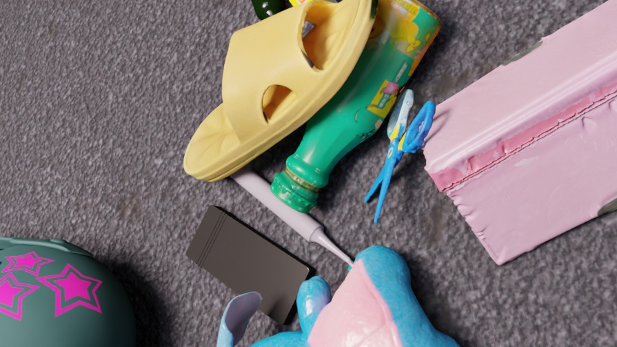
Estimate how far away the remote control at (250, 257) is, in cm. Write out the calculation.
Edges: (196, 230), (296, 296)
True size parallel to the image plane ≈ 11.4 cm
Apparent size = √((296 - 196)² + (296 - 230)²) = 120 px
Focal length ≈ 630 px
Distance = focal length · true size / apparent size = 630 · 11.4 / 120 = 59.9 cm
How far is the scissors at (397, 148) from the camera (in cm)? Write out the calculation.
Edges: (429, 101), (375, 223)
True size parallel to the image plane ≈ 11.4 cm
Apparent size = √((429 - 375)² + (223 - 101)²) = 133 px
Distance = focal length · true size / apparent size = 630 · 11.4 / 133 = 54.0 cm
